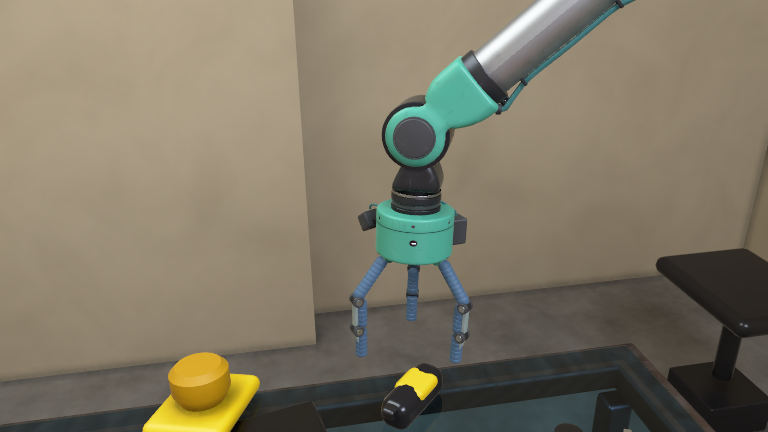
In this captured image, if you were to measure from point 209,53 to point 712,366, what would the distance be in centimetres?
193.5

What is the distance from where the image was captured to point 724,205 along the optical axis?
2.835 m

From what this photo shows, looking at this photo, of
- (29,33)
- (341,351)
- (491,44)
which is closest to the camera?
(491,44)

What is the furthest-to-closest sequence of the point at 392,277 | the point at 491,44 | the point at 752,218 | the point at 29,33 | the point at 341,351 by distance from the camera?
the point at 752,218 → the point at 392,277 → the point at 341,351 → the point at 29,33 → the point at 491,44

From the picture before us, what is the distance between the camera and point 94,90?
1948 mm

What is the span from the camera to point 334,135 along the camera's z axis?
2.374m

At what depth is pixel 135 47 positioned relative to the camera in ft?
6.303

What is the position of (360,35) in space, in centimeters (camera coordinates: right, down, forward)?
(-8.4, -64.3, 224.6)

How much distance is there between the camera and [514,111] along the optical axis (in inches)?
97.22

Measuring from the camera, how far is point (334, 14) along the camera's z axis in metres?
2.202

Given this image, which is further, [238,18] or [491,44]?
[238,18]

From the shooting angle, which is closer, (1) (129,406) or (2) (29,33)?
(2) (29,33)

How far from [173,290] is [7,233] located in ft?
1.833

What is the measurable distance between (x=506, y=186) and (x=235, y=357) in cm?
126.9

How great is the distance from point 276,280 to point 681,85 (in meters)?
1.792

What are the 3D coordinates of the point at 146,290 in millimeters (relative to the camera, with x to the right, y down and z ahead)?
(-844, 265, 2243)

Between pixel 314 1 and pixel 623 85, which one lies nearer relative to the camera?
pixel 314 1

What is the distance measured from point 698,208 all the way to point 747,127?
0.394 metres

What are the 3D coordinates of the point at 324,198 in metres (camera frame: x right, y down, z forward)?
(-0.233, -0.068, 2.466)

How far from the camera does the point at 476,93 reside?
2.333 feet

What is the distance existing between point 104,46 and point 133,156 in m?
0.351

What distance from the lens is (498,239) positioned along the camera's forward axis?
2.687 m

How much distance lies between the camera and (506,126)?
248.8 centimetres
